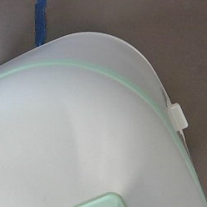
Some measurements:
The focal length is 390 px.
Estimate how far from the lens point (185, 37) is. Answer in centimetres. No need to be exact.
32 centimetres

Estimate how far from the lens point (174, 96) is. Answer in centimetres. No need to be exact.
33 centimetres

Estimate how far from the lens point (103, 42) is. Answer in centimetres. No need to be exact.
26 centimetres

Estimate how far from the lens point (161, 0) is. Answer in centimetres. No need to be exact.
31 centimetres

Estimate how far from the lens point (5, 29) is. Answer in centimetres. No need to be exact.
33 centimetres

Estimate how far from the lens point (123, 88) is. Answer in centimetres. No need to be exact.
17 centimetres

